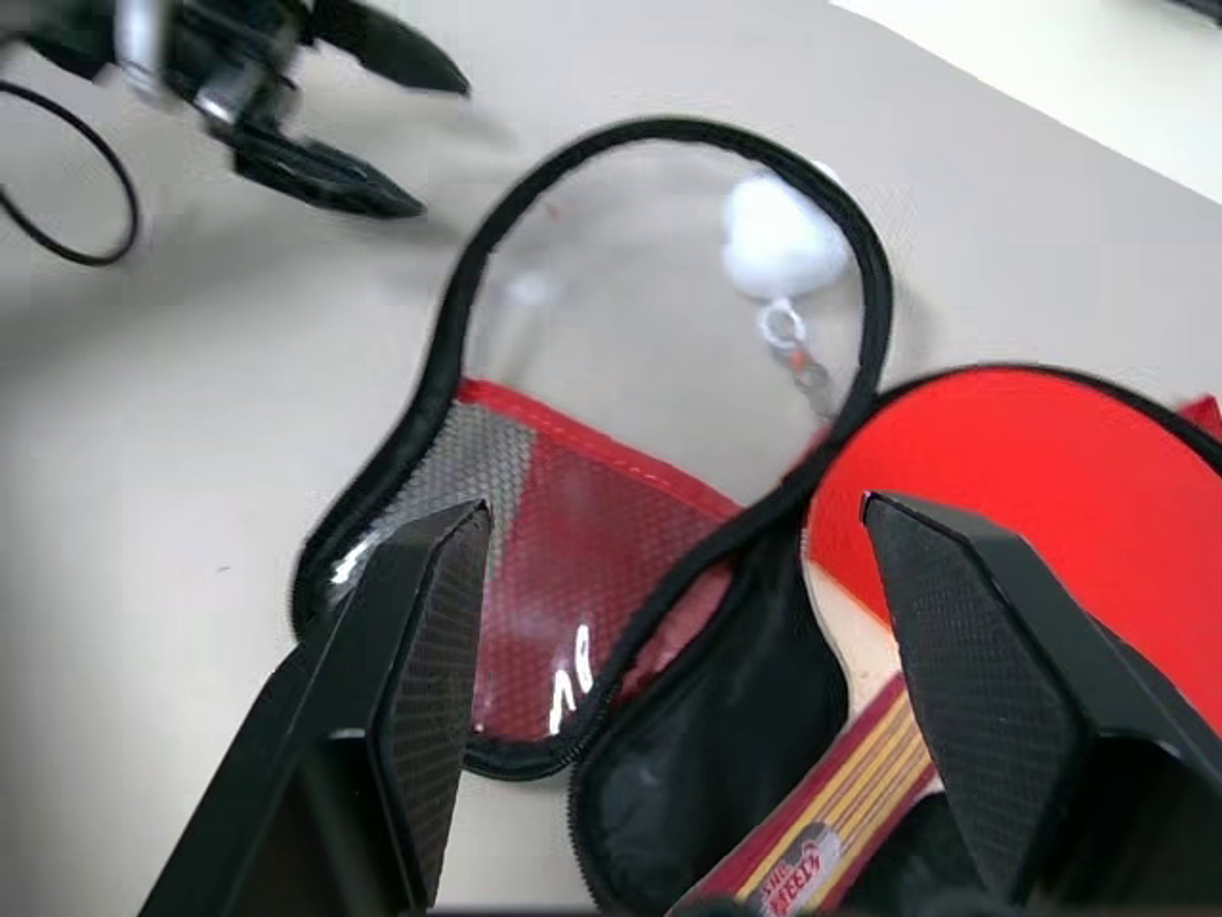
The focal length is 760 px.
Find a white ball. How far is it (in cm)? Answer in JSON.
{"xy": [787, 249], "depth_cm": 32.2}
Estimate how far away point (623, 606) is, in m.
0.255
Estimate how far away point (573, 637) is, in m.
0.251
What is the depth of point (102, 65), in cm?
25.8
